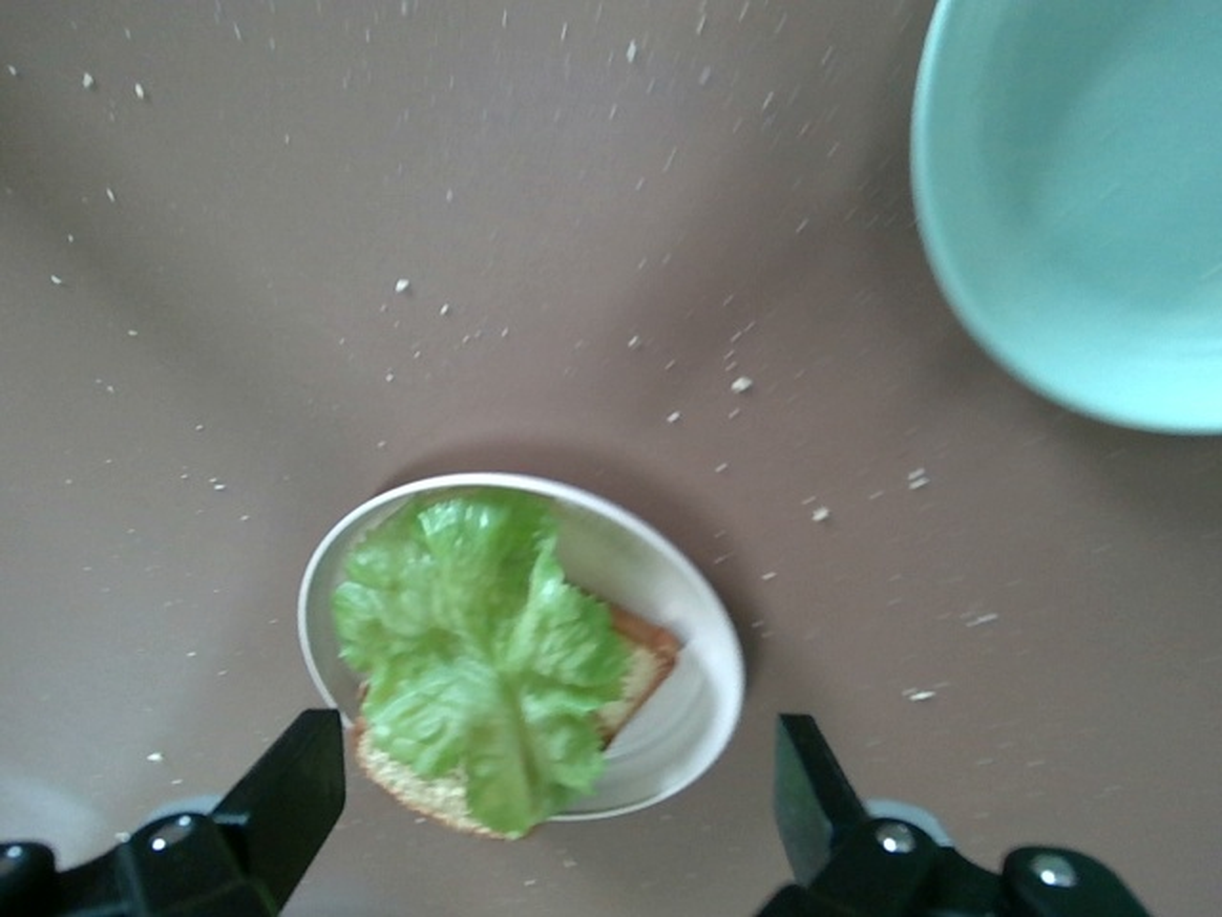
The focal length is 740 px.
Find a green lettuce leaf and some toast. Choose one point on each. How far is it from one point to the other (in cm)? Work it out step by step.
Green lettuce leaf: pixel (489, 660), depth: about 30.3 cm
Toast: pixel (440, 797), depth: about 34.2 cm
Difference in the image plane: about 8.1 cm
Depth difference = 34.2 - 30.3 = 3.9 cm
Total distance = sqrt(difference in the image plane^2 + depth difference^2) = sqrt(8.1^2 + 3.9^2) = 9.0 cm
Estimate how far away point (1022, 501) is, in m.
0.28
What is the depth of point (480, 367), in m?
0.29
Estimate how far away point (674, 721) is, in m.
0.34
